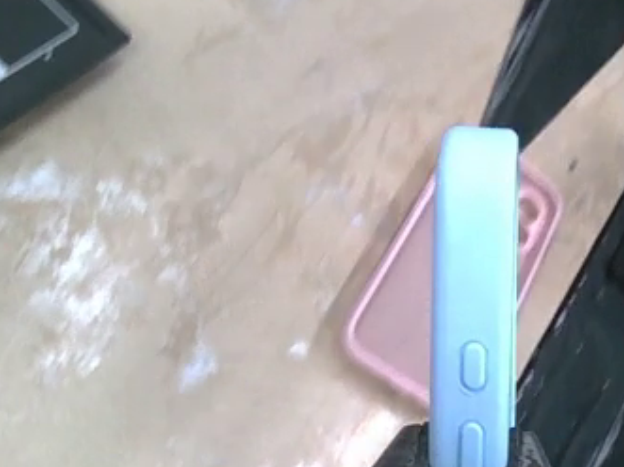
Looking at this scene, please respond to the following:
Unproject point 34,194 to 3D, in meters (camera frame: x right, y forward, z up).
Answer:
(-0.114, 0.385, 0.015)

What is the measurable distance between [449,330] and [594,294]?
14.98 inches

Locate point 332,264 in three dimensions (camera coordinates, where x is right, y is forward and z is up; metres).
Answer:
(0.012, 0.419, -0.016)

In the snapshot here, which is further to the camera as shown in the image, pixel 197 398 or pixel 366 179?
pixel 366 179

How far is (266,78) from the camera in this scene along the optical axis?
17.33 inches

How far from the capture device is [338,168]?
438mm

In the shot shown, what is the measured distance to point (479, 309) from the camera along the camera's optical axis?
11.3 cm

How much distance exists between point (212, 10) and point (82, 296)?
0.528 feet

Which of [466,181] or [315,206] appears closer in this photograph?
[466,181]

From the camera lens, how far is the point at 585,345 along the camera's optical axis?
44.9 cm

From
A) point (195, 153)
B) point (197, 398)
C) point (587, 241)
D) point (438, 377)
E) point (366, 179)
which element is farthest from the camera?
point (587, 241)

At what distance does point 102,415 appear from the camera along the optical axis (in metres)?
0.364

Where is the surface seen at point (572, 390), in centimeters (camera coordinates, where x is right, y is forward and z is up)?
(14.5, 43.6, -8.8)

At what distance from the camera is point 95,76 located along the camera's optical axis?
411 mm

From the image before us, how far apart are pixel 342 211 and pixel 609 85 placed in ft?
0.732

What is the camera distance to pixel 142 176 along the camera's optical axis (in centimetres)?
40.3

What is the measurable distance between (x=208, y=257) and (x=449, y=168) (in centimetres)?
29.2

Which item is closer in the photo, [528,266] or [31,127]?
[31,127]

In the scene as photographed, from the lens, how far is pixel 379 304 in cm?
41.8

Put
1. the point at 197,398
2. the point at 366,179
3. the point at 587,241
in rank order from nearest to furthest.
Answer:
the point at 197,398
the point at 366,179
the point at 587,241

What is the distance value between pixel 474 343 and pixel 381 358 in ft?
0.981

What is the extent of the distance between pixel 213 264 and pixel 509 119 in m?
0.226

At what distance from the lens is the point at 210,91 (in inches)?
16.82
